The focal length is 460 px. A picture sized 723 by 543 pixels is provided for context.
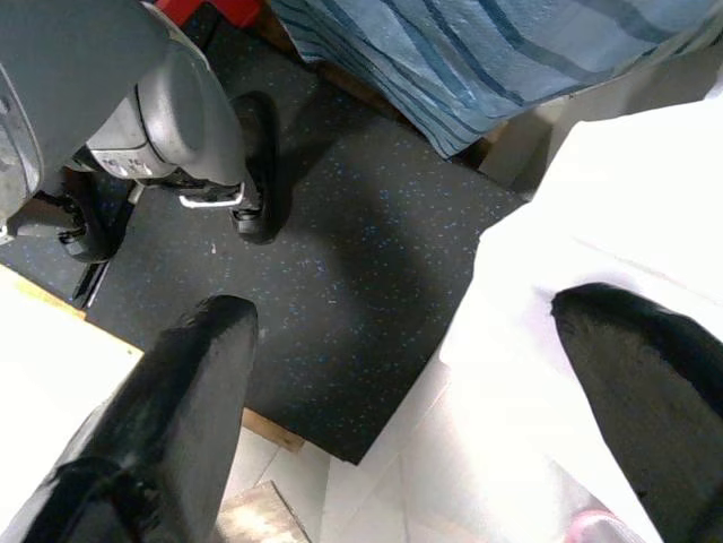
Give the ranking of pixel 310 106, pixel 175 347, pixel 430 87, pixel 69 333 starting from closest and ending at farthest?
pixel 175 347 < pixel 430 87 < pixel 310 106 < pixel 69 333

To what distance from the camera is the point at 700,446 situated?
2.52 inches

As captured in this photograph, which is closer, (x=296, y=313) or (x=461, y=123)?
(x=461, y=123)

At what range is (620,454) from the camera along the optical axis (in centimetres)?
8.3

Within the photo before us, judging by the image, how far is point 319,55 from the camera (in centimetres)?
57.1

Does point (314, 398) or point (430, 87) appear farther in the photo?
point (314, 398)

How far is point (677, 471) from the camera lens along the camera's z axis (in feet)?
0.23

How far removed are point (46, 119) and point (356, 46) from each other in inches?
11.43

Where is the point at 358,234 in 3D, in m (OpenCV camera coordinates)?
(-0.009, -0.043, 0.644)

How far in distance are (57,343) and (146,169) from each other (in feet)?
2.24

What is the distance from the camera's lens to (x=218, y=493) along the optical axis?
0.246 ft

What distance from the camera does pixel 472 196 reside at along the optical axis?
2.049 feet

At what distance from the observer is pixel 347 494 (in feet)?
2.31

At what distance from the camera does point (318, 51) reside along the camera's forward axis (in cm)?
55.1

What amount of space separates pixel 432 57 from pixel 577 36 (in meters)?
0.12

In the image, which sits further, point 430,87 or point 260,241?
point 260,241

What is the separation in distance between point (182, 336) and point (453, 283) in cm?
60.0

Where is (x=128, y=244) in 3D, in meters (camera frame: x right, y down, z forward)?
(-0.346, -0.029, 0.661)

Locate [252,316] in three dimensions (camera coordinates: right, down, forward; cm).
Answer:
(-2.3, 1.0, 9.3)

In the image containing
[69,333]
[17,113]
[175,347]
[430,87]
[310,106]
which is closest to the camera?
[175,347]

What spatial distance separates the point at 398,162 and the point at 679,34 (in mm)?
379

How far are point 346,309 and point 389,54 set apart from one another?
38.4 centimetres

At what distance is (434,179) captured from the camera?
62.3 cm
